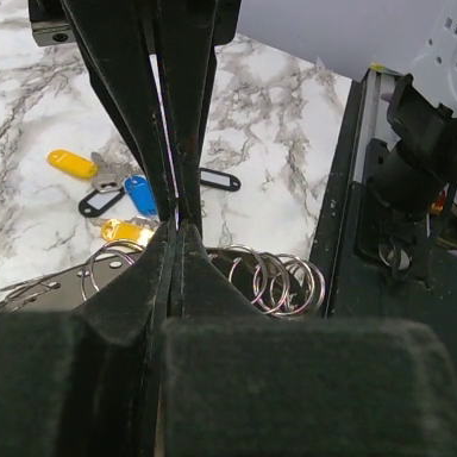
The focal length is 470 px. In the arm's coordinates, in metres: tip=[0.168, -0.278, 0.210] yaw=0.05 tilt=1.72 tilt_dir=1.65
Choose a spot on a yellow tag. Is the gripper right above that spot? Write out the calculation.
Yellow tag: pixel (64, 160)
Spot straight below the gripper: (116, 447)
Error right in the image: about -0.079 m
Error up in the image: about 0.231 m
Image right, in the arm's axes = (cos(yaw), sin(yaw)) = (cos(0.05), sin(0.05)) = (0.999, 0.050)
Image up, in the arm's axes = (-sin(yaw), cos(yaw)) = (-0.050, 0.999)
Move = error right * image right + error up * image up = -0.079 * (0.999, 0.050) + 0.231 * (-0.050, 0.999) = (-0.090, 0.227) m
Goal = tip + move = (0.168, -0.278) + (-0.090, 0.227) = (0.078, -0.051) m
Distance to move = sqrt((-0.090)^2 + 0.227^2) = 0.244 m
Lined up (within 0.02 m)? 0.244 >= 0.02, so no
